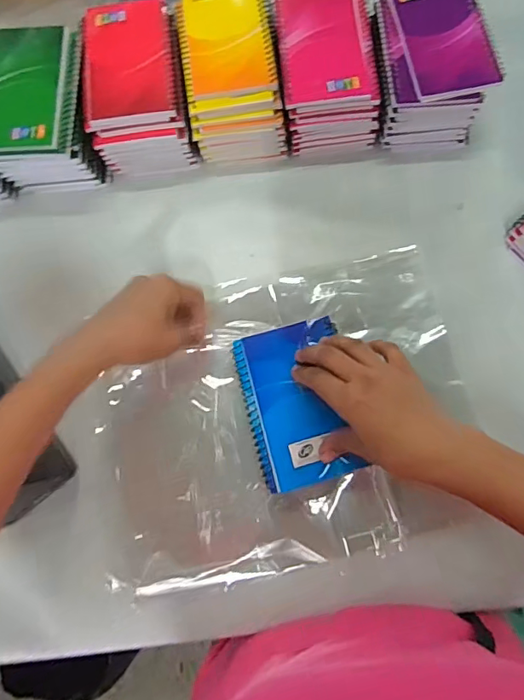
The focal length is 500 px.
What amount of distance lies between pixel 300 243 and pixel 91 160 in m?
0.228

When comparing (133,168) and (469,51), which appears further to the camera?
(133,168)

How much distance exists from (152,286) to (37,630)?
0.314 metres

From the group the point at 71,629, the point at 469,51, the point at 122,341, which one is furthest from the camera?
the point at 71,629

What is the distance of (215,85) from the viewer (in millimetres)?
445

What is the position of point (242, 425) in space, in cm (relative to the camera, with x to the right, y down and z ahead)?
(-1.6, 6.2, 45.8)

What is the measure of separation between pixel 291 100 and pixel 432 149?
0.549ft

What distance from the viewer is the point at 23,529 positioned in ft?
1.576

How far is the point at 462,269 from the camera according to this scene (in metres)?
0.506

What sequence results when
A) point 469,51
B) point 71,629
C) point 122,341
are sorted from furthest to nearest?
point 71,629 → point 469,51 → point 122,341

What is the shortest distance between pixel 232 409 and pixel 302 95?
0.982 ft

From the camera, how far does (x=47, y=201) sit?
524 millimetres

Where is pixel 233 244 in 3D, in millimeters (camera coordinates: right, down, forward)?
(-29, -116, 515)

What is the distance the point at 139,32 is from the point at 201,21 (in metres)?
0.063

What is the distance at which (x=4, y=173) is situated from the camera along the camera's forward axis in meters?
0.491

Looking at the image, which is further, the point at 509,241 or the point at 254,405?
the point at 509,241

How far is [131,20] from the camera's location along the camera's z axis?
45.9 centimetres

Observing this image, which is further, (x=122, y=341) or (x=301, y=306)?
(x=301, y=306)

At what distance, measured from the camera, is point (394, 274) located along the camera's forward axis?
0.482 meters

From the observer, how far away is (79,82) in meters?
0.457

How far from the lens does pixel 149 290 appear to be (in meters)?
0.386

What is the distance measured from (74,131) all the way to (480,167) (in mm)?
409

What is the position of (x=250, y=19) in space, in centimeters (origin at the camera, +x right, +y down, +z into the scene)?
(-1.2, -32.7, 44.6)
